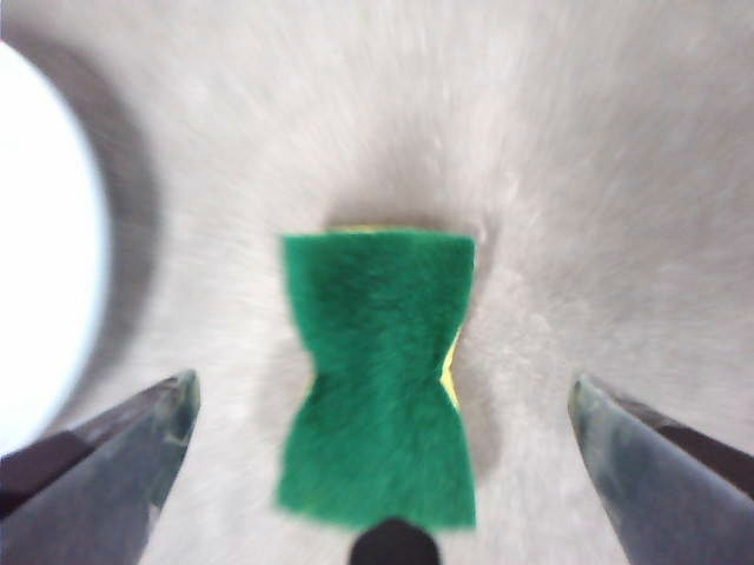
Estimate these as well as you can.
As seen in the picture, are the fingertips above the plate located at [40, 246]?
No
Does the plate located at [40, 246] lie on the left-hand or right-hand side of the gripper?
Left
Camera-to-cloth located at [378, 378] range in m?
0.173 m
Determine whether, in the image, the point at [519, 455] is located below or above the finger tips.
Below
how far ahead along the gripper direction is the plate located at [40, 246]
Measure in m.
0.095 m
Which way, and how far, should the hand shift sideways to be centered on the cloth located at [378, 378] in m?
0.002 m to the left
